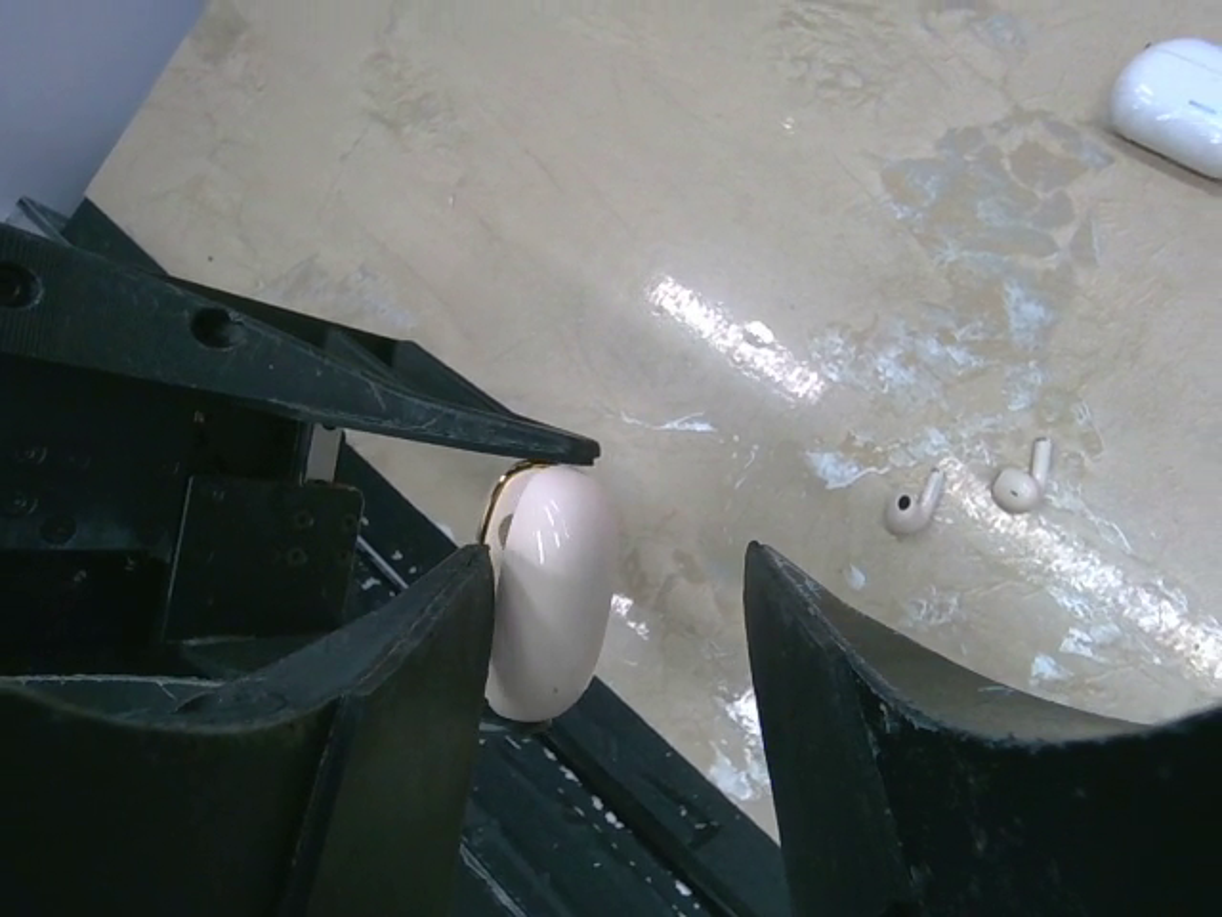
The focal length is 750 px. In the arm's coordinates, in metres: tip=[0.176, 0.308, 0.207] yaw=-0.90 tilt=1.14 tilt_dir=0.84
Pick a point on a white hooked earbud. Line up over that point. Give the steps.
White hooked earbud: pixel (1016, 488)
Where the gripper would land: (780, 608)
Offset right in the picture ≈ 0.095 m
Offset up in the picture ≈ 0.043 m
Picture right, in the arm's axes = (cos(yaw), sin(yaw)) = (cos(-0.90), sin(-0.90)) = (0.622, -0.783)
Picture up, in the arm's axes = (-sin(yaw), cos(yaw)) = (0.783, 0.622)
Move = offset right × picture right + offset up × picture up = 0.095 × (0.622, -0.783) + 0.043 × (0.783, 0.622) = (0.093, -0.048) m
Target = tip + move = (0.176, 0.308) + (0.093, -0.048) = (0.269, 0.260) m
Length of the move = √(0.093² + (-0.048)²) = 0.105 m
Lined up before moving (within 0.02 m)? 0.105 ≥ 0.02, so no
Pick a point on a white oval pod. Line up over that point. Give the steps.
White oval pod: pixel (548, 526)
Where the gripper would land: (780, 608)
Offset right in the picture ≈ -0.013 m
Offset up in the picture ≈ 0.006 m
Picture right, in the arm's axes = (cos(yaw), sin(yaw)) = (cos(-0.90), sin(-0.90)) = (0.622, -0.783)
Picture up, in the arm's axes = (-sin(yaw), cos(yaw)) = (0.783, 0.622)
Move = offset right × picture right + offset up × picture up = -0.013 × (0.622, -0.783) + 0.006 × (0.783, 0.622) = (-0.003, 0.014) m
Target = tip + move = (0.176, 0.308) + (-0.003, 0.014) = (0.173, 0.322) m
Length of the move = √((-0.003)² + 0.014²) = 0.014 m
Lined up before moving (within 0.02 m)? 0.014 < 0.02, so yes
